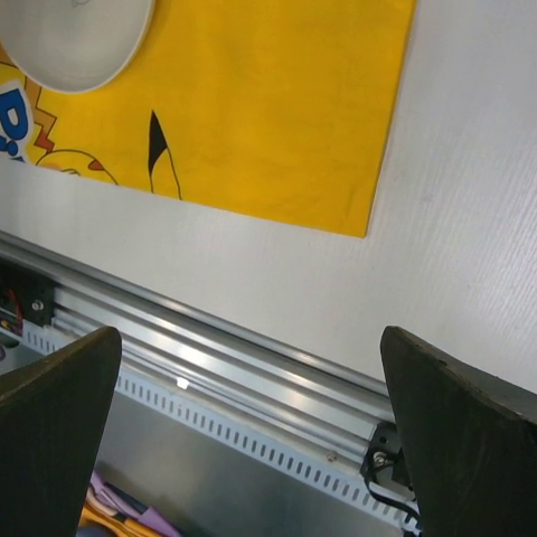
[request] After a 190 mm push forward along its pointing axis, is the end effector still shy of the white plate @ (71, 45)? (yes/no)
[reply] yes
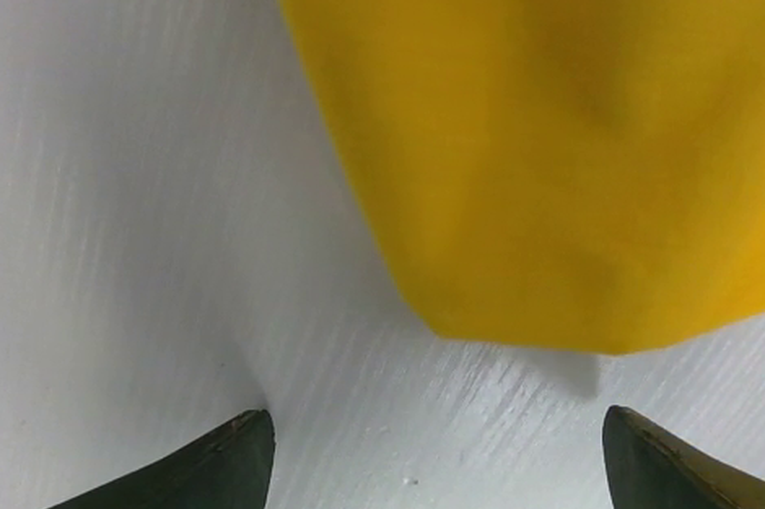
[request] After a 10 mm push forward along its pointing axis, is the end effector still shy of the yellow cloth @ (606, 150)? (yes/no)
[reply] yes
